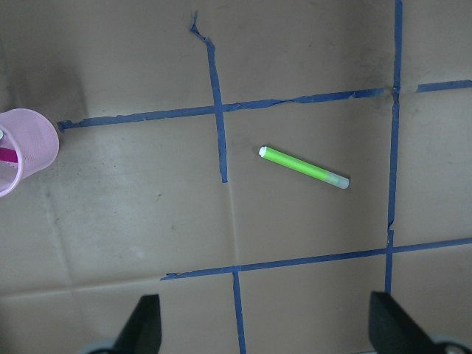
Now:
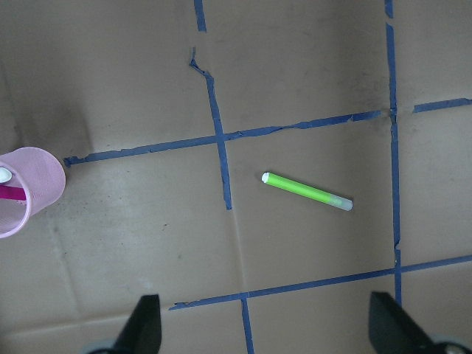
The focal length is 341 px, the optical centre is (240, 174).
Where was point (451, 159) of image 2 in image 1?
[451, 142]
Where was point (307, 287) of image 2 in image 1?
[299, 264]
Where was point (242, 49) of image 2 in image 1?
[245, 17]
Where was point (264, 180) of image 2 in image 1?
[261, 154]
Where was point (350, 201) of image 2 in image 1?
[347, 179]
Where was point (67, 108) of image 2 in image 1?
[62, 69]
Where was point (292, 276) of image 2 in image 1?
[284, 251]
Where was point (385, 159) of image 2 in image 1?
[384, 139]
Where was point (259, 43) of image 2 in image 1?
[264, 11]
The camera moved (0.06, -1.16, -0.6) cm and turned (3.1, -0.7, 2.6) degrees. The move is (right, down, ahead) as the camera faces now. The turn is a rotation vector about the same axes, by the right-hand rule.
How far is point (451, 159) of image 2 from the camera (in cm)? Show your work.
Match in image 1: (451, 142)
Lens distortion: small
With the camera's turn undone = (451, 142) rotated by (-3.1, 0.7, -2.6) degrees = (455, 151)
Shift in y = 151 - 159 = -8 px, too small to triangulate
Estimated depth ~ 48.4 cm
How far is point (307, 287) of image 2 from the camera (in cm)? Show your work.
Match in image 1: (299, 264)
Lens distortion: small
With the camera's turn undone = (299, 264) rotated by (-3.1, 0.7, -2.6) degrees = (309, 281)
Shift in y = 281 - 287 = -6 px, too small to triangulate
Estimated depth ~ 51.7 cm
